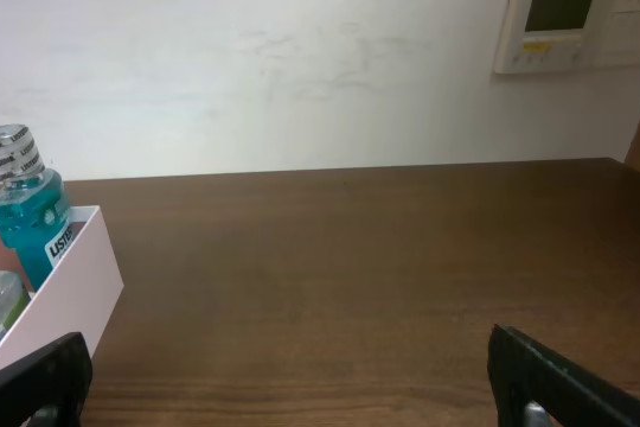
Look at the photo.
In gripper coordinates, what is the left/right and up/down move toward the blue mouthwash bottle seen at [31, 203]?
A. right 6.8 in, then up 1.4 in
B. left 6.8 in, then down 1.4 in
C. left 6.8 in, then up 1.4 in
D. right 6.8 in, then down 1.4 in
B.
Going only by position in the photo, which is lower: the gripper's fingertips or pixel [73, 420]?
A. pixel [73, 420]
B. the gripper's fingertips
A.
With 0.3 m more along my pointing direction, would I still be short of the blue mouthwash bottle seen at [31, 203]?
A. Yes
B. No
B.
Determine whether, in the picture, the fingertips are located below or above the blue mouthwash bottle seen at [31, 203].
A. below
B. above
A.
